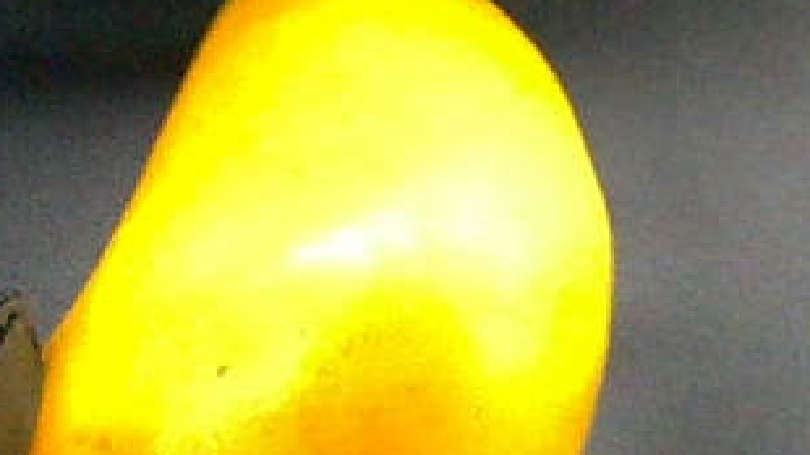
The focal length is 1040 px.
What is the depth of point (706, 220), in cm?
15.5
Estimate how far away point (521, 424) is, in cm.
9.9
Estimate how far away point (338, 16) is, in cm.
11.3
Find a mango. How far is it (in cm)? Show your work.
Pixel: (325, 359)
Opposite edges: (80, 298), (586, 430)
Apparent span = sqrt((586 - 80)**2 + (430 - 298)**2) = 523 px
Actual span ~ 5.3 cm
Distance from the camera = focal length * actual span / apparent span = 1040 * 5.3 / 523 = 10.5 cm
